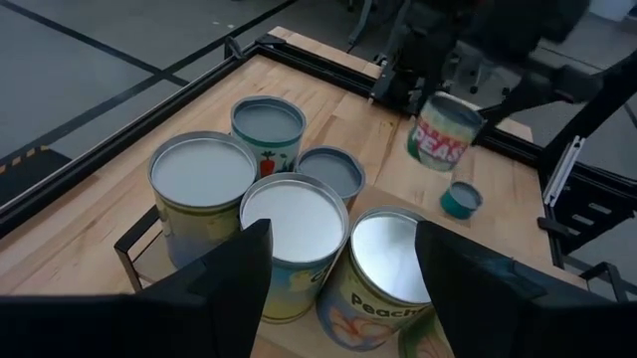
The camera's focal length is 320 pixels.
How far do I shift left or right to line up with the cans at (289, 224) in m? 0.028 left
What is the depth gap between the gripper fingertips and the cans at (289, 224), along the approach direction only in m? Number only. 0.065
